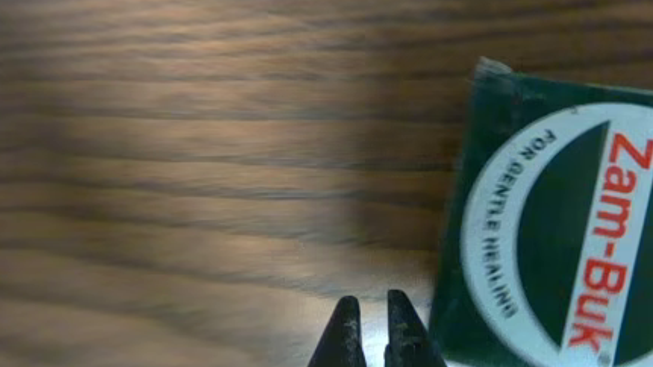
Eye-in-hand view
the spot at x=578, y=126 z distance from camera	9.1 centimetres
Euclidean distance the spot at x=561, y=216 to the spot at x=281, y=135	7.6 centimetres
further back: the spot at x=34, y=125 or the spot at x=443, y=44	the spot at x=34, y=125
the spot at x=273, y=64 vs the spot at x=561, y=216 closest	the spot at x=561, y=216
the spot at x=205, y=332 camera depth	14.7 centimetres
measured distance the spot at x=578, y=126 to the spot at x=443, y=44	4.5 centimetres
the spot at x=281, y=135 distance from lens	13.7 centimetres
